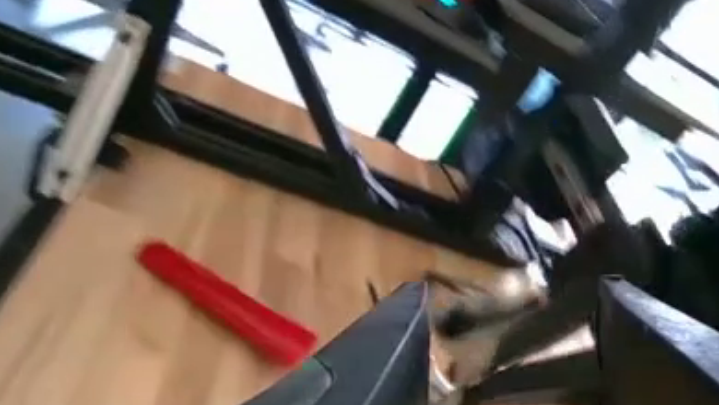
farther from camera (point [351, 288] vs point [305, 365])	Point [351, 288].
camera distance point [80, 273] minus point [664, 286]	0.221 m.
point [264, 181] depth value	0.595 m.
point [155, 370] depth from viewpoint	0.386 m.
